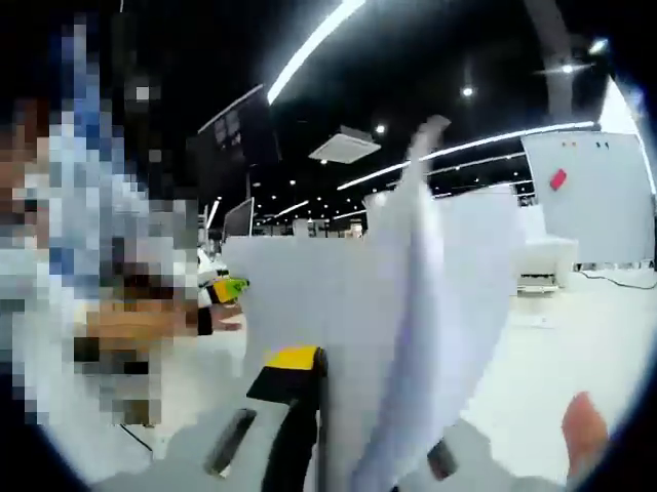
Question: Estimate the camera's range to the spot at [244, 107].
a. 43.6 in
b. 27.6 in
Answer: b.

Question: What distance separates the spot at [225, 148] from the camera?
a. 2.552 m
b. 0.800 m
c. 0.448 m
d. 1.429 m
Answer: b.

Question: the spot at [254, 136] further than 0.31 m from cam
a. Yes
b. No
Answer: a.

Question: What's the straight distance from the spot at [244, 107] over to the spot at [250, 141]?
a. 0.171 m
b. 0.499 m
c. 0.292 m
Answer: a.

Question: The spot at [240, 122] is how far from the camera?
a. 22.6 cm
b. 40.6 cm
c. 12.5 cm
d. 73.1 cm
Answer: d.

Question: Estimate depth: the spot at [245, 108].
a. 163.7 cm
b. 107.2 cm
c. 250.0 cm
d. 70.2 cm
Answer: d.

